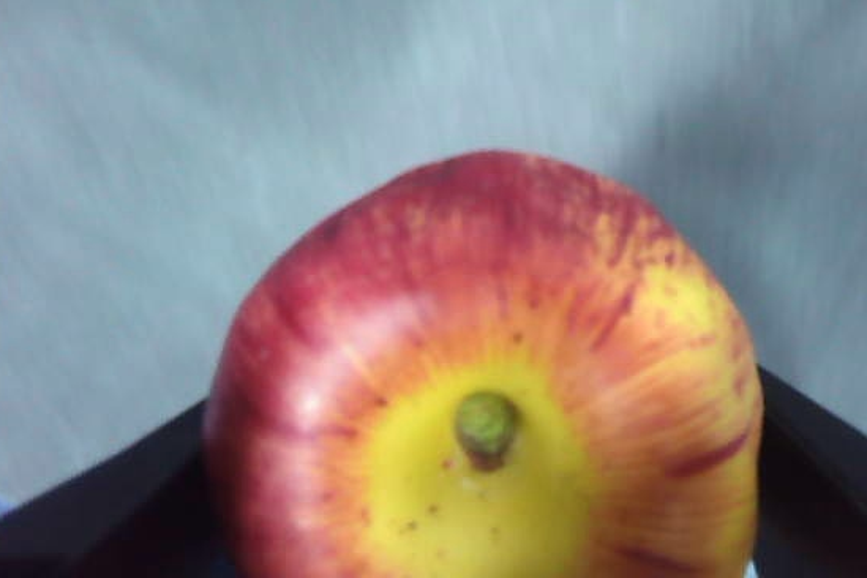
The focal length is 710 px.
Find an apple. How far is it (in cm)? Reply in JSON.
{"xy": [488, 371], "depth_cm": 7.3}
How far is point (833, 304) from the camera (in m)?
0.283
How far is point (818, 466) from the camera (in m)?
0.082
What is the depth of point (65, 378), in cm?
27.6
